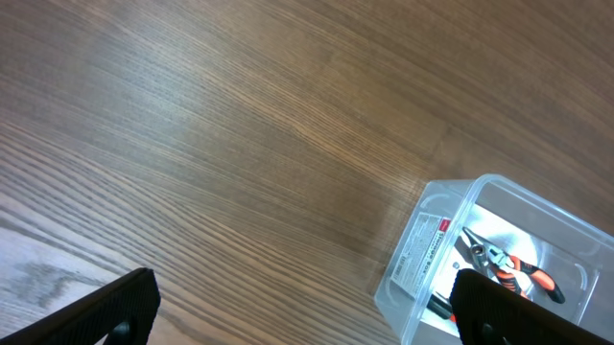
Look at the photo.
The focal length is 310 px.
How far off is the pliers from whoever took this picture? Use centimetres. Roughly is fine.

About 39 cm

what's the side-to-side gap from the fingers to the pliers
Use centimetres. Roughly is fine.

Right: 25 cm

